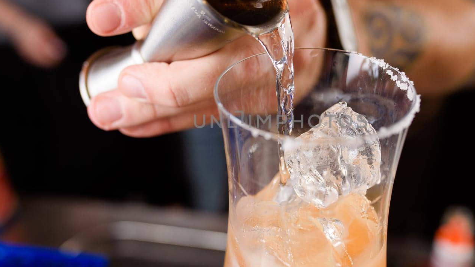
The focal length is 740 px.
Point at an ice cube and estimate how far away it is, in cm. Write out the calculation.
Location: (335, 158)
Edges: (298, 195), (367, 122)
Span in the image = √((367 - 298)² + (195 - 122)²) = 100 px
Physical span ≈ 4.1 cm
Distance = focal length · physical span / span in the image = 740 · 4.1 / 100 = 30.3 cm
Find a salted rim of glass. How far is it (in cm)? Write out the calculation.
Location: (380, 132)
Edges: (219, 109), (420, 101)
Span in the image = √((420 - 219)² + (109 - 101)²) = 201 px
Physical span ≈ 7.7 cm
Distance = focal length · physical span / span in the image = 740 · 7.7 / 201 = 28.3 cm
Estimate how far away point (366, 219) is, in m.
0.30
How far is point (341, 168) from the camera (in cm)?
29.4
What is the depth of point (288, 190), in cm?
30.6
